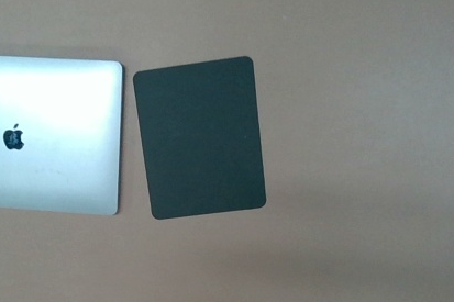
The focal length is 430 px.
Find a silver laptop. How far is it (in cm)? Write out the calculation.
Location: (18, 133)
Edges: (8, 206), (16, 57)
Size in the image = √((16 - 8)² + (206 - 57)²) = 149 px
Physical size ≈ 21.0 cm
Distance from the camera = focal length × physical size / size in the image = 430 × 21.0 / 149 = 60.6 cm
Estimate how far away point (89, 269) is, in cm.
64.0
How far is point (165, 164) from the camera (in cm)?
60.4
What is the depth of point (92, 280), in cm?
64.3
